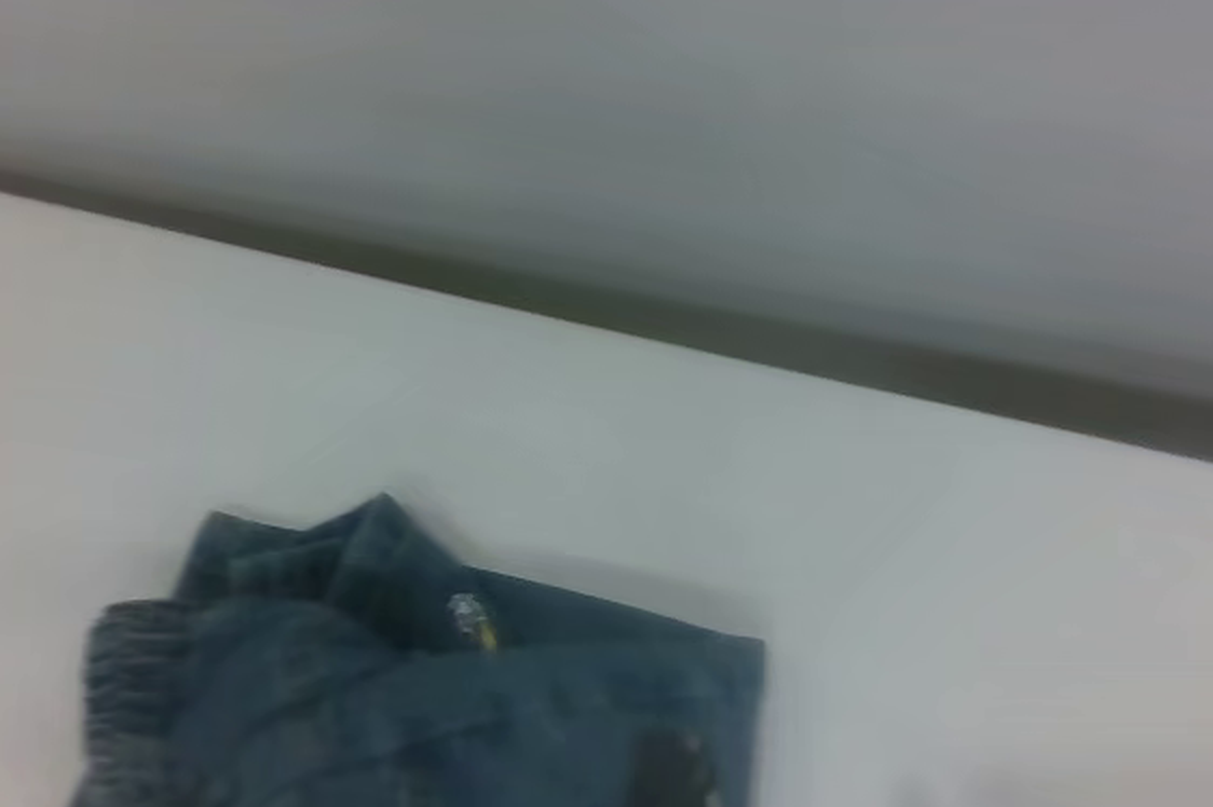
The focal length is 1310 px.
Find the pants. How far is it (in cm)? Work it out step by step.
Location: (372, 797)
Endpoints: (85, 732), (754, 732)
Span in pixels = 754 - 85 = 669 px
Actual span ≈ 26.6 cm
Distance from the camera = focal length * actual span / span in pixels = 1310 * 26.6 / 669 = 52.1 cm
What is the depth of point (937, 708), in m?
0.48
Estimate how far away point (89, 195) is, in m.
0.74
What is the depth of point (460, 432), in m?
0.57
